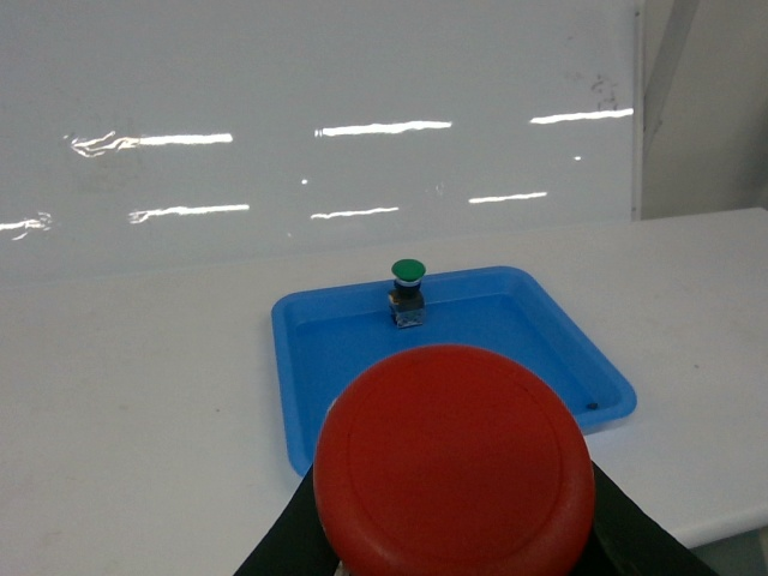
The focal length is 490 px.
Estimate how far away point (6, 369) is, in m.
0.503
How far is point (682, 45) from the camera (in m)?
0.785
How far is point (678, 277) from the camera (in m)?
0.697
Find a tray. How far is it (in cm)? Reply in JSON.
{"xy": [334, 333], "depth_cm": 55.6}
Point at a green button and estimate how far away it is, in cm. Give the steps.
Position in the image: (409, 270)
Edges: (391, 270), (425, 270)
Size in pixels = 425 - 391 = 34 px
Physical size ~ 3.7 cm
Distance = focal length * physical size / size in pixels = 490 * 3.7 / 34 = 53.3 cm
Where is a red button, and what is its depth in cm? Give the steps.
Position in the image: (454, 465)
Edges: (316, 460), (589, 460)
Size in pixels = 589 - 316 = 273 px
Physical size ~ 3.9 cm
Distance = focal length * physical size / size in pixels = 490 * 3.9 / 273 = 7.0 cm
